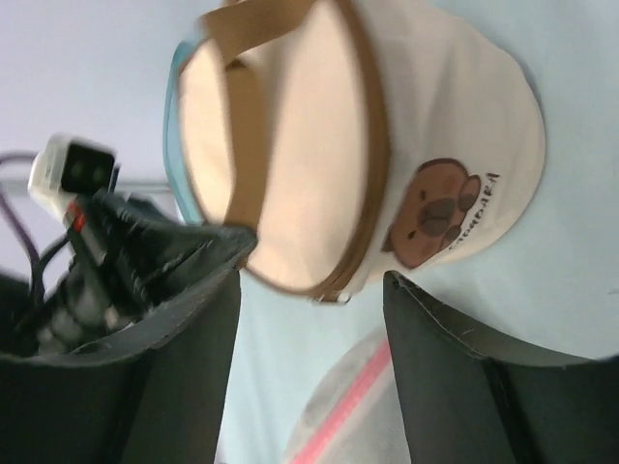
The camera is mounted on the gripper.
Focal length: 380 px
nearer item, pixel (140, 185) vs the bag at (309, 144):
The bag at (309, 144).
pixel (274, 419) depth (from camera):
57.8 cm.
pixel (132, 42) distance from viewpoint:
56.1 cm.
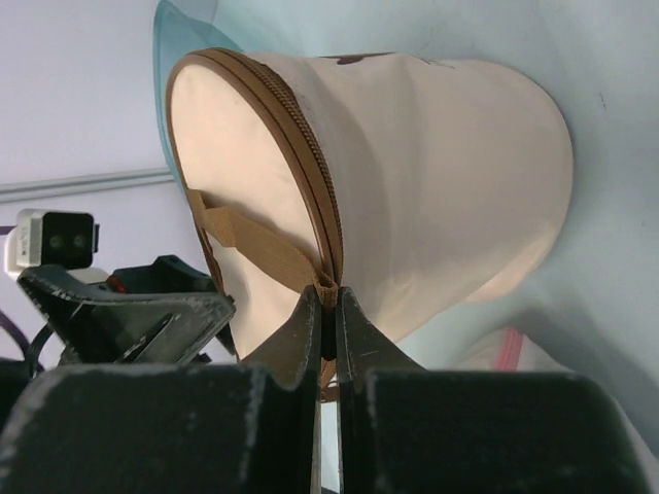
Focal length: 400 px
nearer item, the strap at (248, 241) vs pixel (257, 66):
Pixel (257, 66).
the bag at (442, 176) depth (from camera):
17.5 cm.
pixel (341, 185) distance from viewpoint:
14.1 cm.
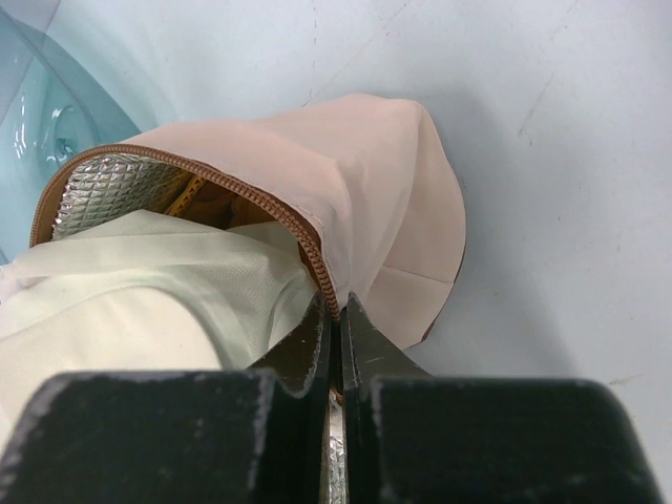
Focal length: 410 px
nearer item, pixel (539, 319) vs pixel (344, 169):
Pixel (344, 169).
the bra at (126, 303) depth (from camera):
14.0 cm.
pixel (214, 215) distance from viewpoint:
18.8 cm.
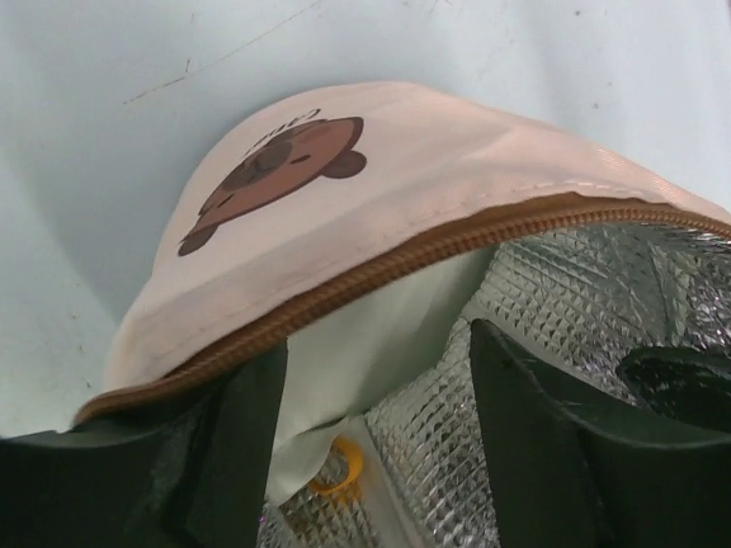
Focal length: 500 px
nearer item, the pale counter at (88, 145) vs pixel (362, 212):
Pixel (362, 212).
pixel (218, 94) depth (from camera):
21.1 cm.
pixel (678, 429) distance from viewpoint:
6.9 cm.
